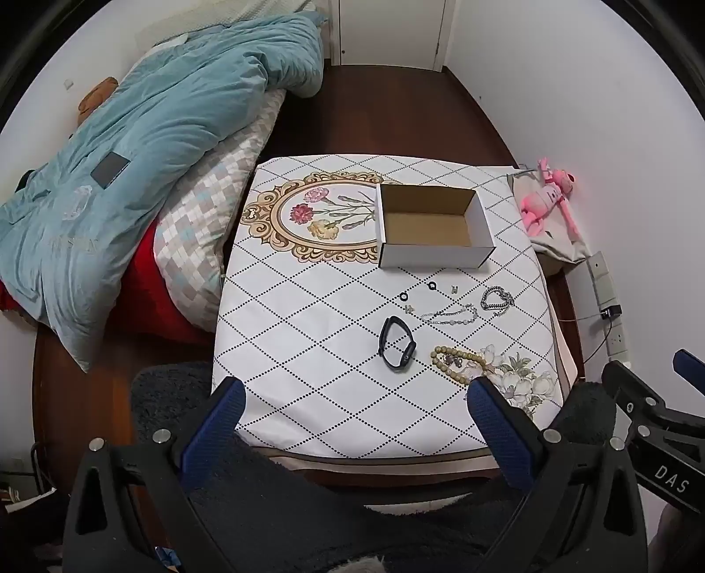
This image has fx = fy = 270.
**Question:** Distance, the pink plush toy at (x=549, y=199) to the spot at pixel (x=198, y=419)? I need it in cm. Leave out the unit.
**Answer:** 107.1

**Question:** What's the camera depth reading for the spot at pixel (x=234, y=362)? I need it in cm. Leave out the unit.
**Answer:** 36.4

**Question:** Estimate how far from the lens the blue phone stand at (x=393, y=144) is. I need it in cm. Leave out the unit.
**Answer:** not in the image

**Question:** From the camera, how far is the black watch? I need it in cm. Leave out the unit.
**Answer:** 38.1

